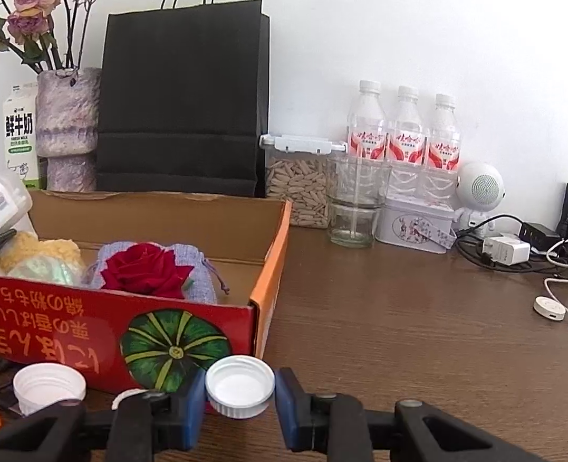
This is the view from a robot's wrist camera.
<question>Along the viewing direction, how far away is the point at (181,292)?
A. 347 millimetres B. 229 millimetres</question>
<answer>B. 229 millimetres</answer>
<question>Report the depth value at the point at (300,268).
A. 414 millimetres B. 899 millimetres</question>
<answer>A. 414 millimetres</answer>
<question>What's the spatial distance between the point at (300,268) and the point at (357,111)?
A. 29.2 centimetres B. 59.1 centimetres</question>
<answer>A. 29.2 centimetres</answer>
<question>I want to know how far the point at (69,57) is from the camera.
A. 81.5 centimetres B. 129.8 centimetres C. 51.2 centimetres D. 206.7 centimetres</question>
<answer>C. 51.2 centimetres</answer>
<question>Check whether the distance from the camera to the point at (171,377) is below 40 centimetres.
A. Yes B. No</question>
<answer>A. Yes</answer>
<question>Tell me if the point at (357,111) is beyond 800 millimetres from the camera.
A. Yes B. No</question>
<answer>B. No</answer>
